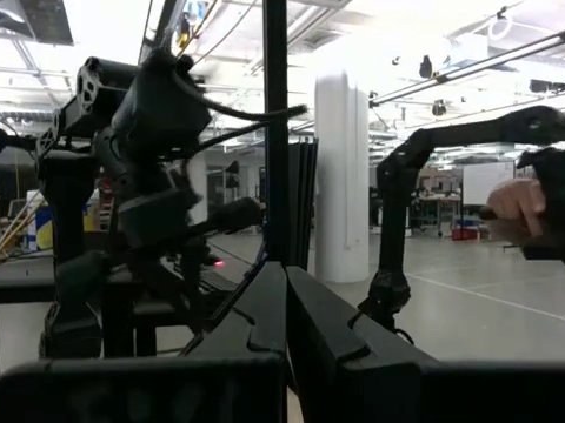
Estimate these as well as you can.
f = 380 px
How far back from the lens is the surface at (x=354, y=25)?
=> Around 403 cm
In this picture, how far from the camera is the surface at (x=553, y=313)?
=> Around 339 cm
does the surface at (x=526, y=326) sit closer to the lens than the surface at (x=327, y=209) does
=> Yep
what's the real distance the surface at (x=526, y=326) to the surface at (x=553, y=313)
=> Around 50 cm
